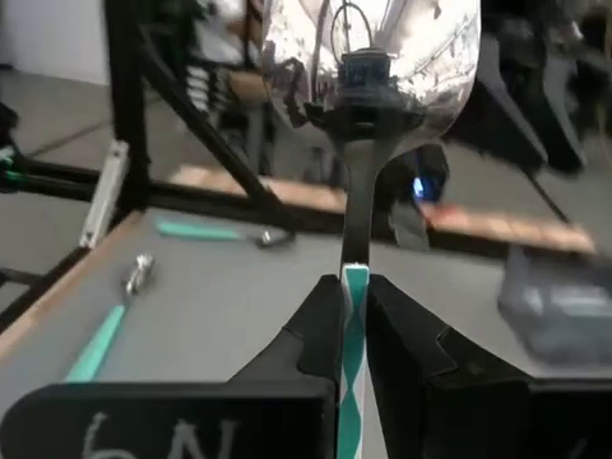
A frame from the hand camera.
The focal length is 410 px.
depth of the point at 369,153 about 11.1 cm
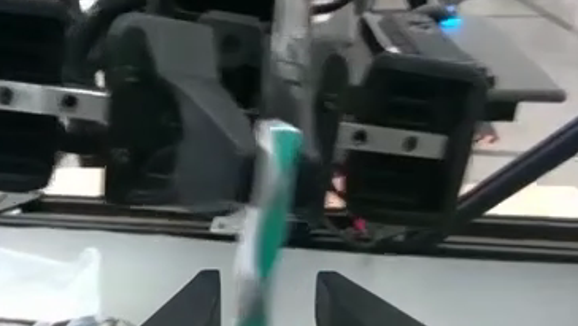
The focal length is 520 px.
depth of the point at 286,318 about 46.8 cm
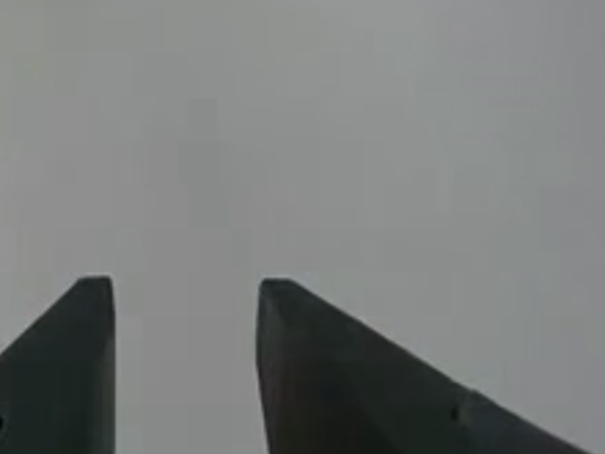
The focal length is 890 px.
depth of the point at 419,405 about 7.7 cm
